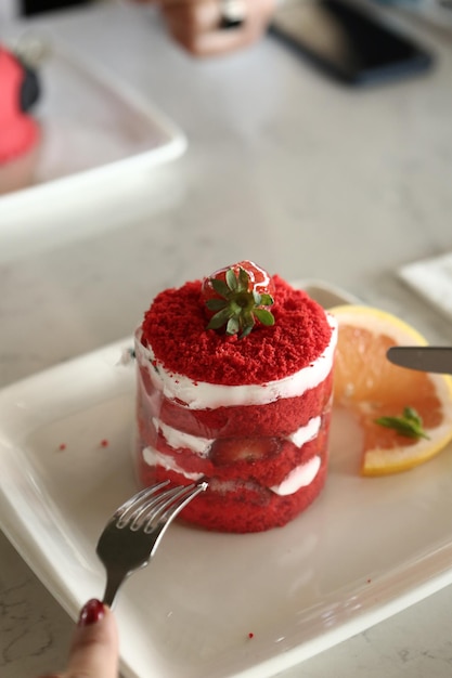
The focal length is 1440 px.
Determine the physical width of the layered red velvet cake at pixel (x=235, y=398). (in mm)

75 mm.

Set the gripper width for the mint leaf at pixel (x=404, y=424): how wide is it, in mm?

12 mm.

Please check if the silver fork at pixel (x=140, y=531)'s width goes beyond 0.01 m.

Yes.

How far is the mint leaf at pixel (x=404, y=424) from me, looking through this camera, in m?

0.612 m.

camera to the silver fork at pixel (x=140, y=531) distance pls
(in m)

0.539 m.

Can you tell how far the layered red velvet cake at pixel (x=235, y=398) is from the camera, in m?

0.548 m.

